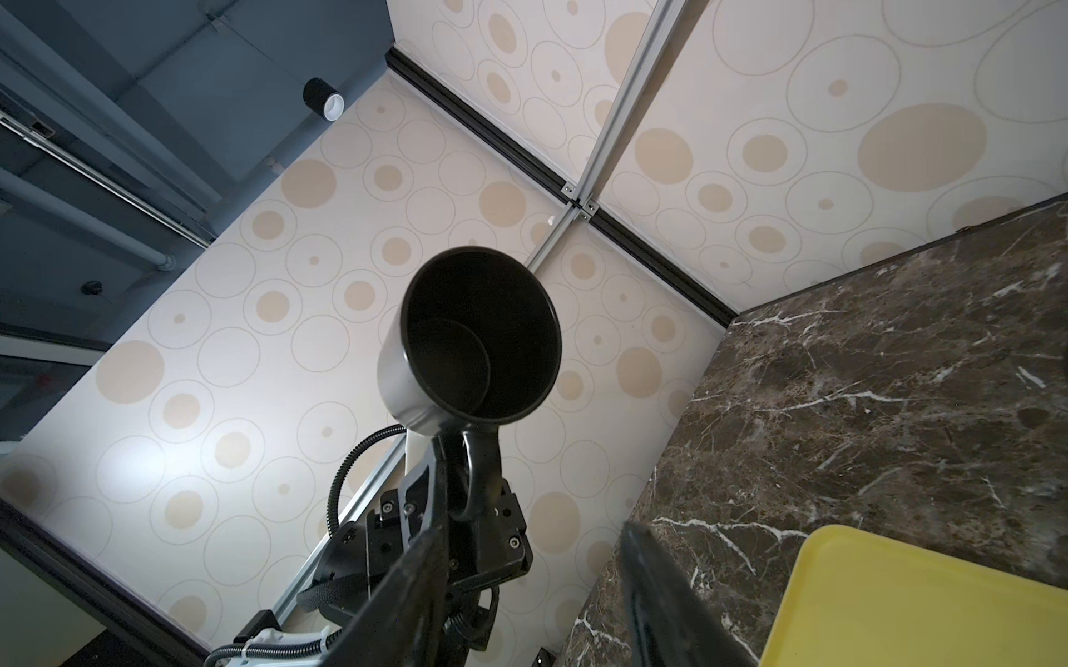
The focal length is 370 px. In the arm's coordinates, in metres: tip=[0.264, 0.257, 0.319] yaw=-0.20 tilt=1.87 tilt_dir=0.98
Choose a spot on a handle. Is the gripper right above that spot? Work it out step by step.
Handle: pixel (480, 441)
Spot straight below the gripper: below the picture
Error right in the picture ≈ -0.014 m
Error up in the picture ≈ 0.087 m
Picture right, in the arm's axes = (cos(yaw), sin(yaw)) = (cos(-0.20), sin(-0.20)) = (0.980, -0.199)
Picture up, in the arm's axes = (-sin(yaw), cos(yaw)) = (0.199, 0.980)
Move = error right × picture right + error up × picture up = -0.014 × (0.980, -0.199) + 0.087 × (0.199, 0.980) = (0.004, 0.088) m
Goal = tip + move = (0.264, 0.257) + (0.004, 0.088) = (0.268, 0.345) m
Length of the move = √(0.004² + 0.088²) = 0.088 m
Lined up (within 0.02 m)? 0.088 ≥ 0.02, so no
